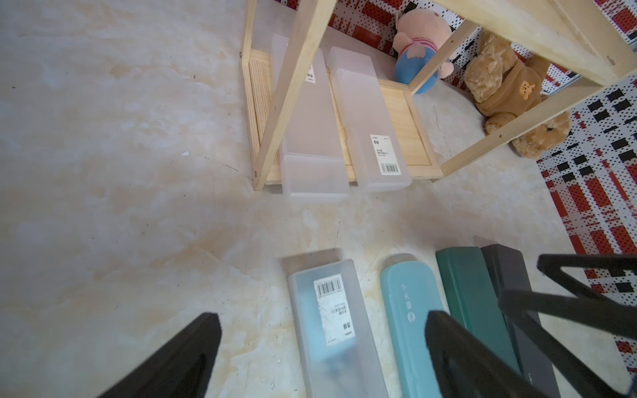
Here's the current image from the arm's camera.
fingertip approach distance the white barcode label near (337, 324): 3.1 in
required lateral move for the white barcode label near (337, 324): right
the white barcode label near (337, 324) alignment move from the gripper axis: right 0.6 in, then down 4.4 in
